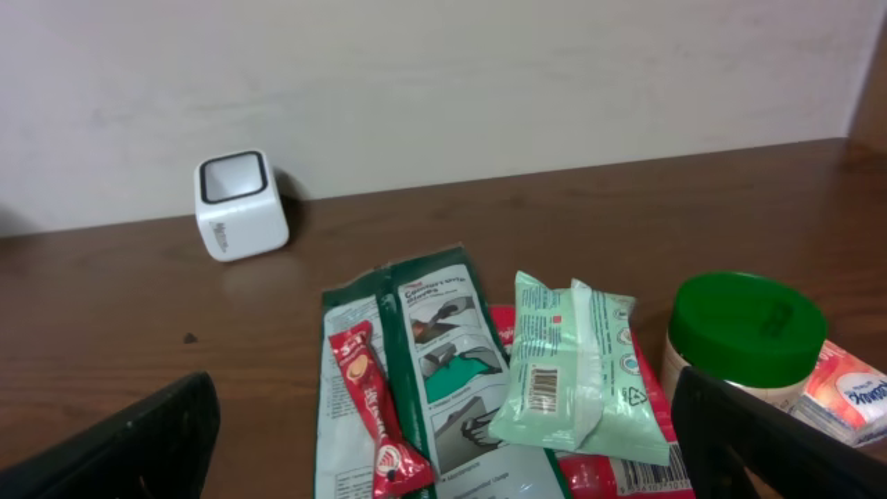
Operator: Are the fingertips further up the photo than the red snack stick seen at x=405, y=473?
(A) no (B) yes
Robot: B
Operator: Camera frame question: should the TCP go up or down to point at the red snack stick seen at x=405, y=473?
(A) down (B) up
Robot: A
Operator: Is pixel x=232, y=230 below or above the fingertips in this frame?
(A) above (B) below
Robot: A
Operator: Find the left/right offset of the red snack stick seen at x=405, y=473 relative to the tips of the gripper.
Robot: 1.8 centimeters left
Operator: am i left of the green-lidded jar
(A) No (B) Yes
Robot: B
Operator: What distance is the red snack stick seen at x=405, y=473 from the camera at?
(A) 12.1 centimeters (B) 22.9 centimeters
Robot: B
